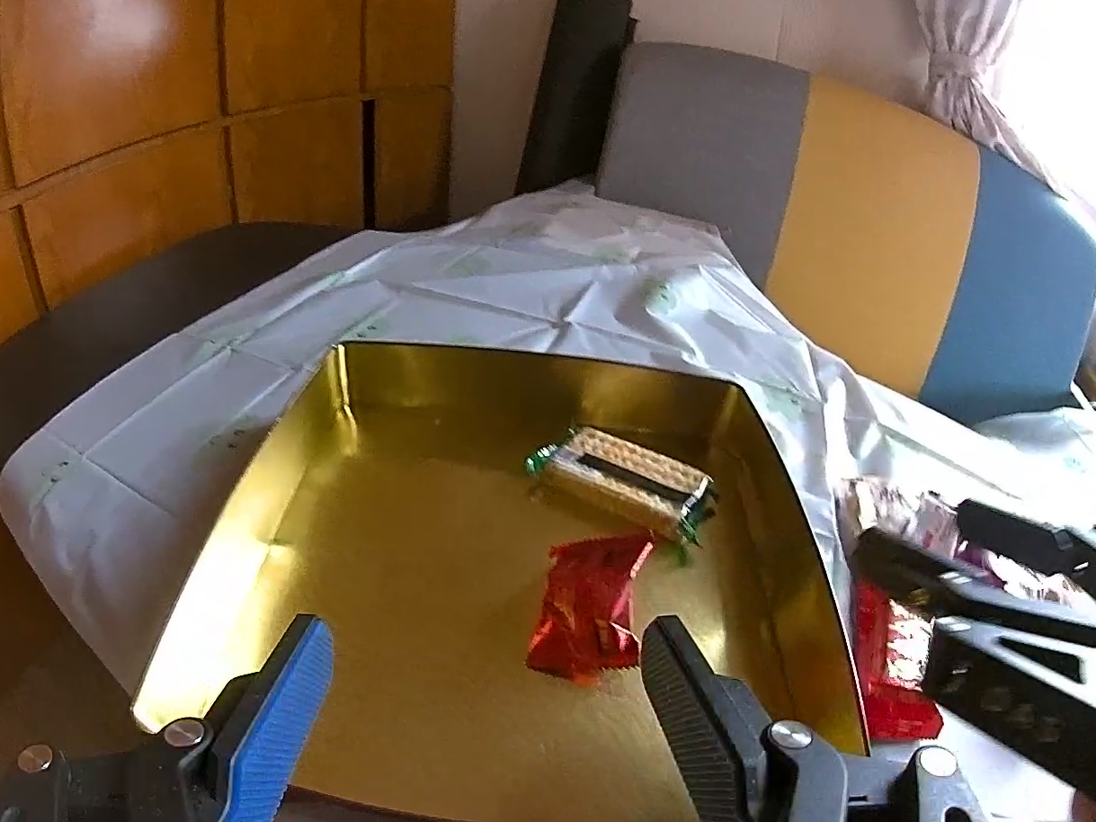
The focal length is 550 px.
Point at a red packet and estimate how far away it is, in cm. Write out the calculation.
Position in the image: (585, 625)
Edges: (544, 599), (632, 611)
Size in the image = √((632 - 544)² + (611 - 599)²) = 89 px
True size ≈ 3.9 cm
Distance = focal length × true size / size in the image = 550 × 3.9 / 89 = 24.1 cm
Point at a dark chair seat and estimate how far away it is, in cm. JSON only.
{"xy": [46, 366], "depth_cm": 43.3}
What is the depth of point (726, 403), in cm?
34.5
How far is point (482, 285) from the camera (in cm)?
52.9
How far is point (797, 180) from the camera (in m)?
0.794
